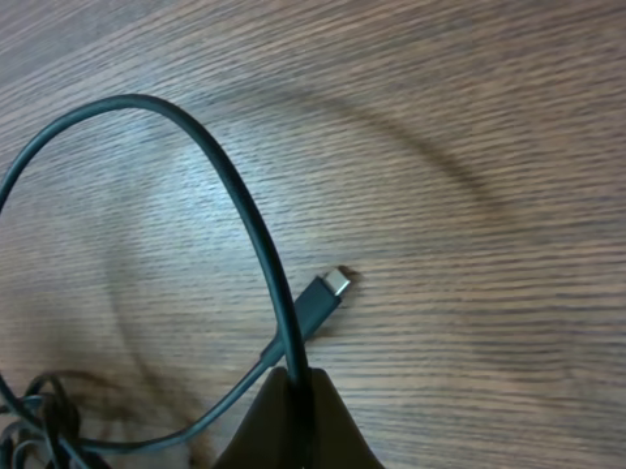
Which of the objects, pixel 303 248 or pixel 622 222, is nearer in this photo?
pixel 622 222

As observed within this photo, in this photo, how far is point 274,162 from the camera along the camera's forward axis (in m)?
0.145

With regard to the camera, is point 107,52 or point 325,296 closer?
point 325,296

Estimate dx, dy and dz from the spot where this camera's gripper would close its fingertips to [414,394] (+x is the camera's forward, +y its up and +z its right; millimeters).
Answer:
(43, -17, 36)

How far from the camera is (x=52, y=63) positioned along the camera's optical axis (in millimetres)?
181

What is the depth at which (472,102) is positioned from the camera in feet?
0.387

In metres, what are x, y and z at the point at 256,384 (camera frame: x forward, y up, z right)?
(0.163, -0.058, -0.022)

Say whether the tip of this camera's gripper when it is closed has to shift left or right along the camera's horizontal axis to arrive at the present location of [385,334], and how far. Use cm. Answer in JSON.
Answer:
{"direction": "right", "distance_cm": 2.6}

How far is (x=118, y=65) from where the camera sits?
166 millimetres

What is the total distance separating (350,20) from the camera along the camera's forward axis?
0.128m

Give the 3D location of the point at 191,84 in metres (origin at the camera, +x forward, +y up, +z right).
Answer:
(0.154, 0.055, -0.045)

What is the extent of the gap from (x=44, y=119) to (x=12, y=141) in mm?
28

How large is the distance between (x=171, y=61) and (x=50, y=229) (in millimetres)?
105

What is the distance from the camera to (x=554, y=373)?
120 millimetres

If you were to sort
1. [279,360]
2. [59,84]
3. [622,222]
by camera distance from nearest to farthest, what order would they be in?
[622,222], [279,360], [59,84]

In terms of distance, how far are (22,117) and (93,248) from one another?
0.072 m

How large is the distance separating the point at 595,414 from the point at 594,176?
66 mm

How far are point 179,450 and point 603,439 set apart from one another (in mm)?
160

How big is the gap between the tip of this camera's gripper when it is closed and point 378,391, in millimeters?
57

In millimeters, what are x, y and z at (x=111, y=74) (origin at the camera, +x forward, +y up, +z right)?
(168, 65, -82)

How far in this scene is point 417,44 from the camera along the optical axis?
121 mm

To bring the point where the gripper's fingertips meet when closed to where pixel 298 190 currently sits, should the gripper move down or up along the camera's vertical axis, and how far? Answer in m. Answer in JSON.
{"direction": "up", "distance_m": 0.049}

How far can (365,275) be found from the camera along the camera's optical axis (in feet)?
0.454

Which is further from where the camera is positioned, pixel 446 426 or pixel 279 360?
pixel 279 360

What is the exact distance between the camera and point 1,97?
0.650 ft

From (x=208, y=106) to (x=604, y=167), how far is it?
0.407 ft

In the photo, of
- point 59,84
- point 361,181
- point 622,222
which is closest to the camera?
point 622,222
